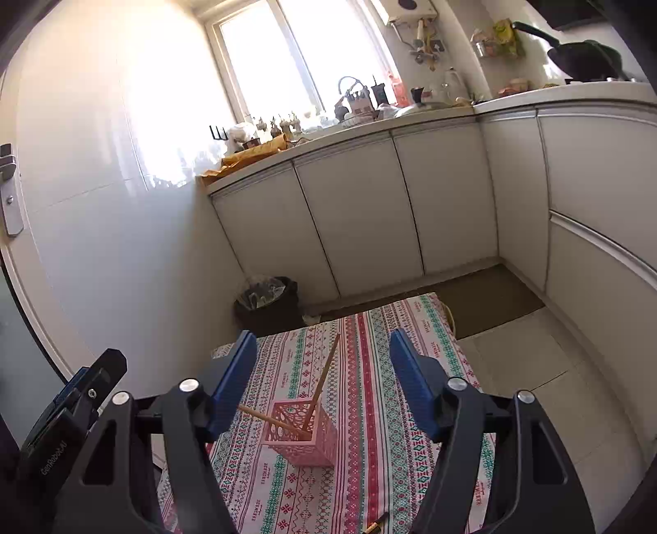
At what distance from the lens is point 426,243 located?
1024 millimetres

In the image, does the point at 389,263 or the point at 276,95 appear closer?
the point at 389,263

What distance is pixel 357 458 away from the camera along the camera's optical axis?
0.298 m

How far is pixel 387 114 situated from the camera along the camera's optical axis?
1116mm

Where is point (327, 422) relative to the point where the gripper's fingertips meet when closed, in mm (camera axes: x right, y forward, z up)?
(3, 184, -178)

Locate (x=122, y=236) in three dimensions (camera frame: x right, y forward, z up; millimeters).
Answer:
(-547, 518, 95)

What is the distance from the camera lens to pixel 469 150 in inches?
32.46

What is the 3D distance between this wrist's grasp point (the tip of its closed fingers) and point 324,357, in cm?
41.6

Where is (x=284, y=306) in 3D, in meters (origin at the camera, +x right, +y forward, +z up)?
(-0.149, 0.940, -0.132)

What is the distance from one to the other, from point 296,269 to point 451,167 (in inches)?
31.52

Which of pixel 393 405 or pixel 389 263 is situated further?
pixel 389 263

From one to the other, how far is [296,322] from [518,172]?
1.043 meters

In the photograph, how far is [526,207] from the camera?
2.209 ft

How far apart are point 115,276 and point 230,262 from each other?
600 mm

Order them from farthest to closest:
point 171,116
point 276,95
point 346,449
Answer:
1. point 276,95
2. point 171,116
3. point 346,449

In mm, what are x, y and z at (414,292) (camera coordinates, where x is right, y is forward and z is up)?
(420, 1120, -98)

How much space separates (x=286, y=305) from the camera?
94.8 cm

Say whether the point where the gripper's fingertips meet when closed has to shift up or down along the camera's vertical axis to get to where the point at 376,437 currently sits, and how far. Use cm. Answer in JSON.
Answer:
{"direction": "down", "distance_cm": 21.7}

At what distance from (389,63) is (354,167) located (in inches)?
37.47

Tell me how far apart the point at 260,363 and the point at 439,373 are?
21.54 inches

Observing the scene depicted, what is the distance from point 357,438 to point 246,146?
1584mm

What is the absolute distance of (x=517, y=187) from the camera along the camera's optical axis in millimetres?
690

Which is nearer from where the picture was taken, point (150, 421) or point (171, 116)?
point (150, 421)

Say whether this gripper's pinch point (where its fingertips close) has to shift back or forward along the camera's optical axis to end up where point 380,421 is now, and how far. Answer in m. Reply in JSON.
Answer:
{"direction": "forward", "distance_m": 0.216}

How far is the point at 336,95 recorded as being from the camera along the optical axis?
52.04 inches

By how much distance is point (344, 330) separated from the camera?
0.576m

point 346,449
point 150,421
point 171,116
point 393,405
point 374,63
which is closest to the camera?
point 150,421
